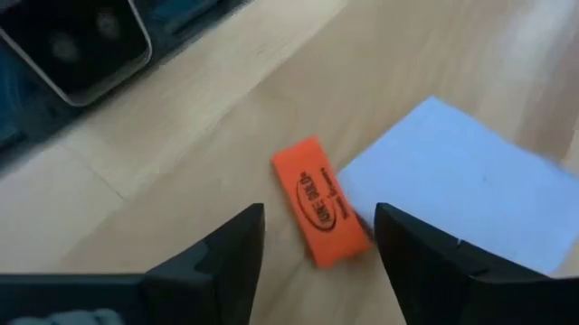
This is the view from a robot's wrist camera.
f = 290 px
> Please estimate the real-world length of the eraser, taking its longest visible dimension. [mm] No need to be exact.
49 mm
> Width across the eraser, please. [mm] No need to be exact.
21 mm
> What depth would a depth sensor at the camera report for the eraser, in mm? No need to be exact.
111 mm
